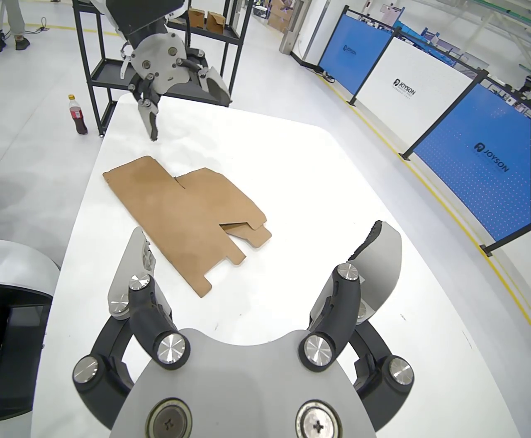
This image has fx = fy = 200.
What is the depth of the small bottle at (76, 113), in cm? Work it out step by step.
Actual size ≈ 23.2 cm
Edges: (70, 94), (83, 133)
Size in pixels = √((83 − 70)² + (133 − 94)²) = 41 px
Depth = focal length × actual size ÷ size in pixels = 200 × 23.2 ÷ 41 = 113.2 cm
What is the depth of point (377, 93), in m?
2.84
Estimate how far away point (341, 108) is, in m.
2.88
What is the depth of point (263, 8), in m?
4.09
